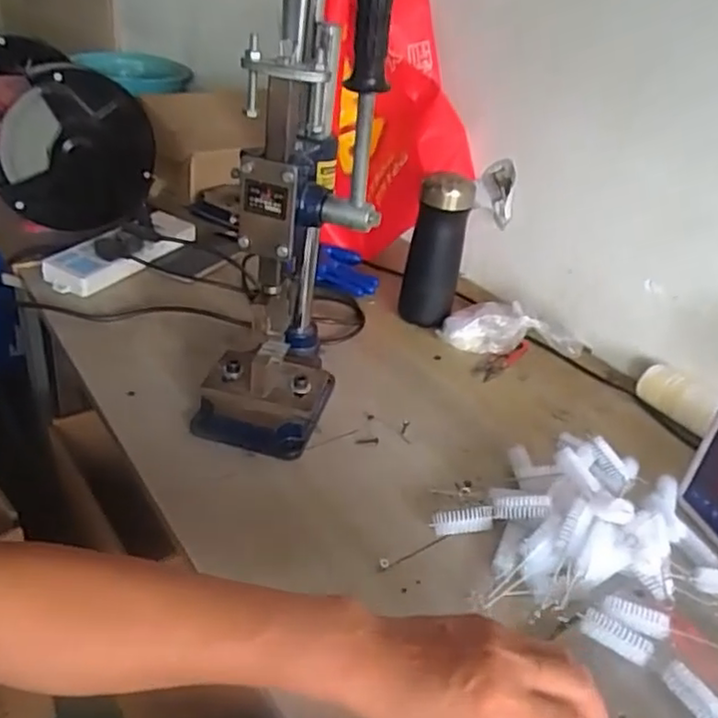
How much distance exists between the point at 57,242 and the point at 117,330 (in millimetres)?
299

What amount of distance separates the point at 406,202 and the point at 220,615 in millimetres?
784

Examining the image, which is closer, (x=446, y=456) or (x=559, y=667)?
(x=559, y=667)

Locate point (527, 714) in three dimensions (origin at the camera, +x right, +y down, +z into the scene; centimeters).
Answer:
(8.9, 18.7, 35.5)

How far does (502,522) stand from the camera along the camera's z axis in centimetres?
60.5

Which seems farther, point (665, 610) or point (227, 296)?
point (227, 296)

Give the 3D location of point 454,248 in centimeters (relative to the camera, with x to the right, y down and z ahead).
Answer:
(12.6, -14.7, 86.3)

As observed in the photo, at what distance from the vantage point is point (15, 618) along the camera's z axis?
1.233 ft

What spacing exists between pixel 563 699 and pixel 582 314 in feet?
2.170

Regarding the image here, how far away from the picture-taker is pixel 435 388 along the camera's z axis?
81.2 centimetres

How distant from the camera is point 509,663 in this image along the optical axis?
1.226 ft

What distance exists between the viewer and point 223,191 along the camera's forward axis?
3.856 feet

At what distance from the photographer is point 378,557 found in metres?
0.567

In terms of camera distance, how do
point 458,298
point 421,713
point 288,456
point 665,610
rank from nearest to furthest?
point 421,713, point 665,610, point 288,456, point 458,298

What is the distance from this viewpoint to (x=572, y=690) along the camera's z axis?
379mm

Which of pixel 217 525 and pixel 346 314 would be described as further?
pixel 346 314

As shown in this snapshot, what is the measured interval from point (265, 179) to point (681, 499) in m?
0.516

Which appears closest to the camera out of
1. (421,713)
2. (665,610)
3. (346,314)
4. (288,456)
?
(421,713)

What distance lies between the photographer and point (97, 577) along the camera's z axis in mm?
391

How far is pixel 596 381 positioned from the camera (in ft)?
2.823

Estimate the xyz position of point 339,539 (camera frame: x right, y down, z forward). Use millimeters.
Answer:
(-17, 155, 577)

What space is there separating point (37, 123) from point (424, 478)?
0.740 meters

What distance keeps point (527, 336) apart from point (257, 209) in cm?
46.9
